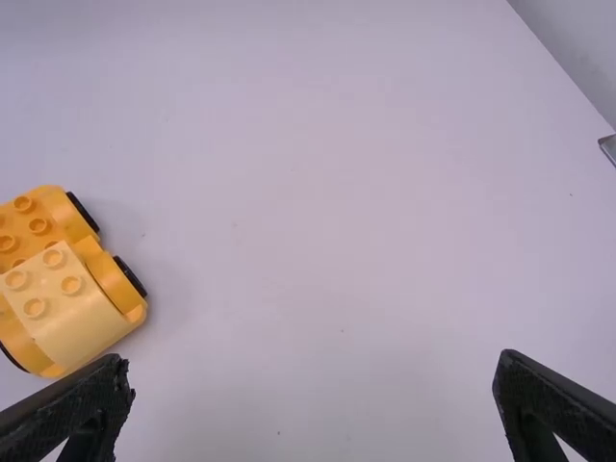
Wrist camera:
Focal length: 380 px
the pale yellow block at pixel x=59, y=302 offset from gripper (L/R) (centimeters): left by 11.1
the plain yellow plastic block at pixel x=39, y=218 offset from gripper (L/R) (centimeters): left by 13.9
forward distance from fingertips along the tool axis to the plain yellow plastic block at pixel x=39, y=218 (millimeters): 105
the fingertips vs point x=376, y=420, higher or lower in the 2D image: higher
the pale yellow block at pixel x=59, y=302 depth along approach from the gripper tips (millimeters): 65
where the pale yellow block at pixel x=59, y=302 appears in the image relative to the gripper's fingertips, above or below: above
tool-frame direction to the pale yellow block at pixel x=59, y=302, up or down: down
